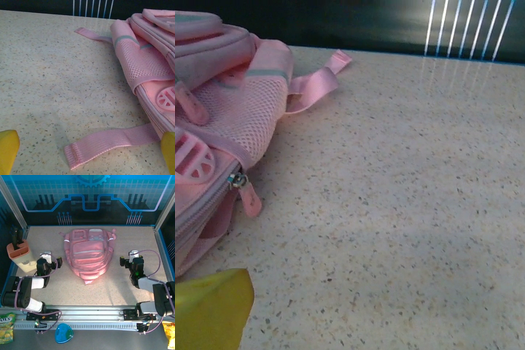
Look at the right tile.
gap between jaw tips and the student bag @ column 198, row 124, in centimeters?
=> 18.9 centimeters
